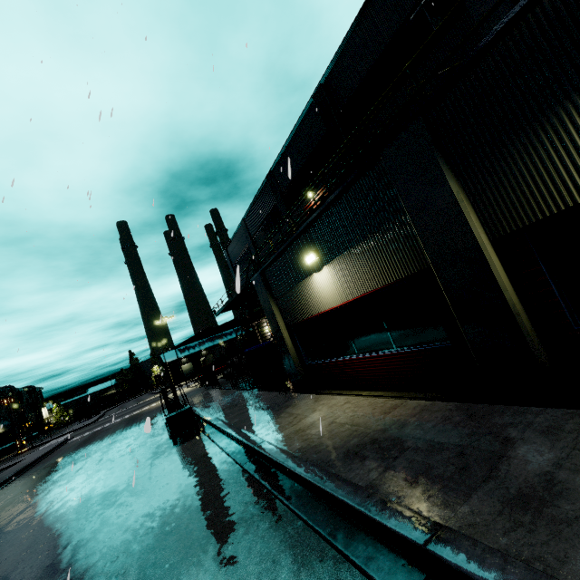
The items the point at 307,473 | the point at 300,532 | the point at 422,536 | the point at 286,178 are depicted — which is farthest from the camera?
the point at 286,178

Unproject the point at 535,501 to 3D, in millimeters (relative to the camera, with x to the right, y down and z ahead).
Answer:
(2311, 1995, 2734)

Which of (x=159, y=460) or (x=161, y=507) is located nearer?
(x=161, y=507)

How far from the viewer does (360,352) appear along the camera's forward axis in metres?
8.30

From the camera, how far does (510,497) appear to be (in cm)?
288

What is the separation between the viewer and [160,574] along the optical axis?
13.9ft

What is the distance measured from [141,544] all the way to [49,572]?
2.12m

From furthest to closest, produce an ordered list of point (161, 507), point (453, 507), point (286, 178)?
point (286, 178)
point (161, 507)
point (453, 507)

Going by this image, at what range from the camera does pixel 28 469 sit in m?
22.0

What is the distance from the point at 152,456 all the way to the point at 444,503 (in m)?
11.5

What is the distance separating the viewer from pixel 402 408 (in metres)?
5.94

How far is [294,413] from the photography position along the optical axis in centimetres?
850

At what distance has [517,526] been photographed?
256cm

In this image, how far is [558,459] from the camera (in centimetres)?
311

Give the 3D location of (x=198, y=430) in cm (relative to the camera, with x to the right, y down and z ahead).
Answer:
(-375, 574, 1181)

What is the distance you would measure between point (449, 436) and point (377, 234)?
4081 millimetres

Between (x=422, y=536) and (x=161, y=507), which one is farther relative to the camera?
(x=161, y=507)

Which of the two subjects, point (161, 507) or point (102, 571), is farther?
point (161, 507)

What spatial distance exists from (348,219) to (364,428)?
467cm

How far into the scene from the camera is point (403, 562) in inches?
113

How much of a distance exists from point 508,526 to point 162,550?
16.8 feet

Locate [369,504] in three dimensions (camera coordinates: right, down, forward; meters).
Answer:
(0.97, 2.61, 3.53)

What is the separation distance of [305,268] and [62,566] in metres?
8.57
